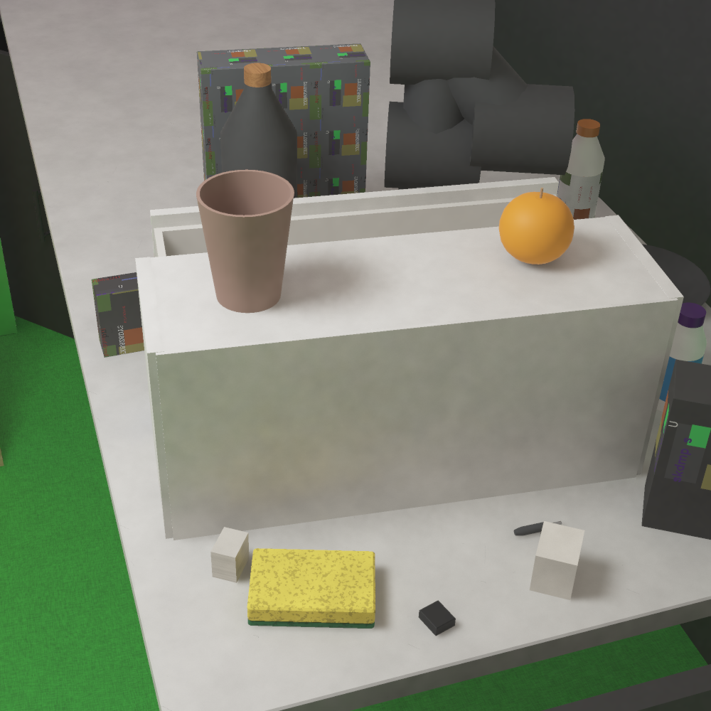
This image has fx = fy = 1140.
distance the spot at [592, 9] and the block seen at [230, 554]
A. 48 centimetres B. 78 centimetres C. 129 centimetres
C

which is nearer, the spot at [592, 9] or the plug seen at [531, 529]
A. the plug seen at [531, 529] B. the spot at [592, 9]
A

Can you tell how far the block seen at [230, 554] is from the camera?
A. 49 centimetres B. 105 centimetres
B

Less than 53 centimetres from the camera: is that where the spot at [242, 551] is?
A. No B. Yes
A

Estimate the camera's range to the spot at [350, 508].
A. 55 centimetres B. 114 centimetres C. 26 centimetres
B

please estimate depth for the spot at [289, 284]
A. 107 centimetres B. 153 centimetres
A

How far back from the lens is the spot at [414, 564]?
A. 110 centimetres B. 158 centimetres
A

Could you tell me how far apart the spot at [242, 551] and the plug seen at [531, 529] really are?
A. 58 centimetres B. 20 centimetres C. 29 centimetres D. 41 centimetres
C

